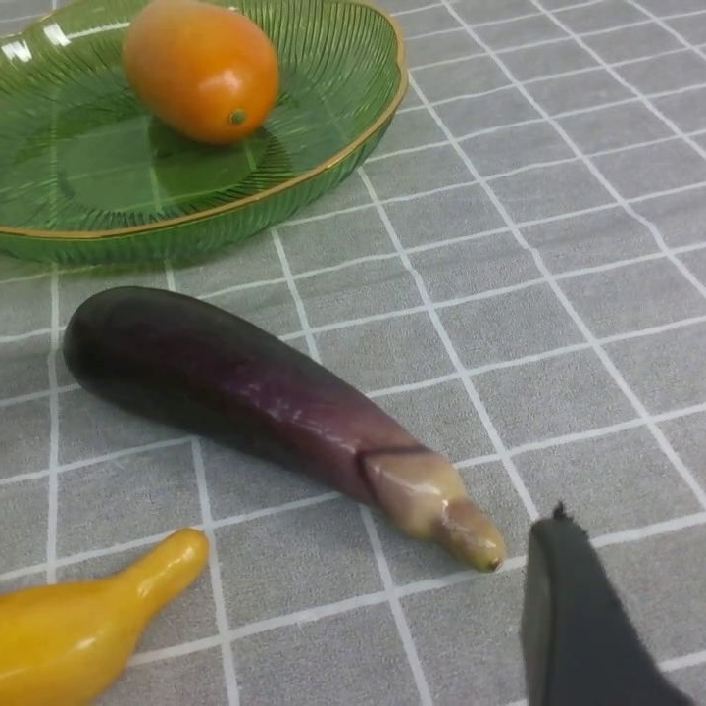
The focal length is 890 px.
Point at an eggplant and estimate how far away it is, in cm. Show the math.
Pixel: (168, 356)
Endpoints: (275, 464), (320, 366)
Apparent size = sqrt((320 - 275)^2 + (464 - 366)^2) = 108 px
Real size ≈ 3.3 cm
Distance = focal length * real size / apparent size = 890 * 3.3 / 108 = 27.2 cm
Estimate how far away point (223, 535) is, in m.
0.270
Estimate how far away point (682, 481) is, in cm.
26.4
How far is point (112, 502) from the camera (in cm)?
28.6
